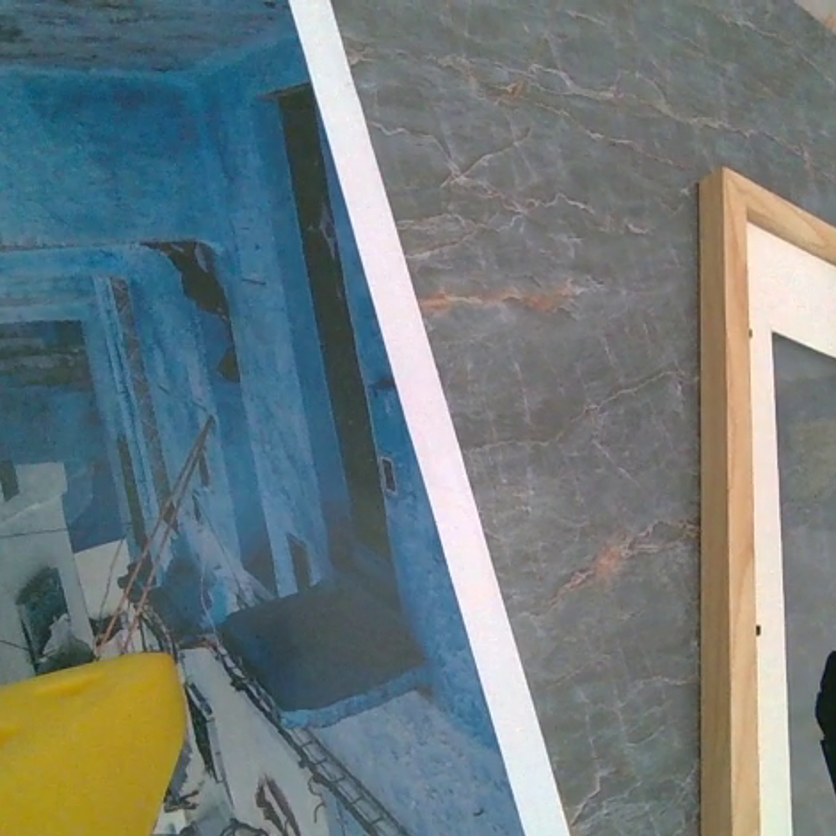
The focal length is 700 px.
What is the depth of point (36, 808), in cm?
6.7
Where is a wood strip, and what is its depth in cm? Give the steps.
Position in the image: (730, 685)
Edge pixels: (702, 513), (752, 513)
Span in the image = 752 - 702 = 50 px
True span ~ 1.9 cm
Depth = focal length * true span / span in the image = 700 * 1.9 / 50 = 26.6 cm
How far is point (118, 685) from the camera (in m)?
0.081
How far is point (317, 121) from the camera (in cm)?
22.7
